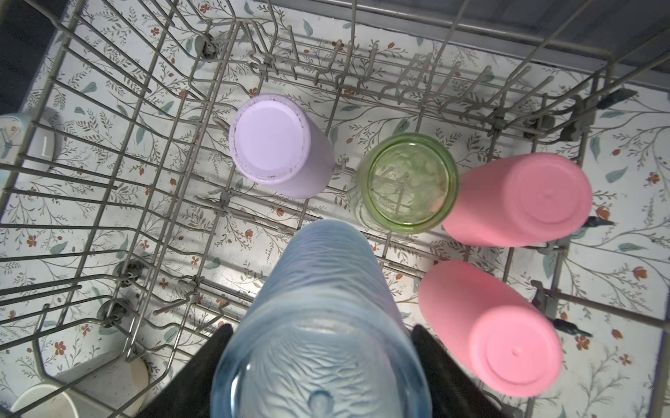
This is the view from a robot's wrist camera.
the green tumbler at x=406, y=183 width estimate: 6 cm
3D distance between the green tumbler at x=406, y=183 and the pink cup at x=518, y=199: 9 cm
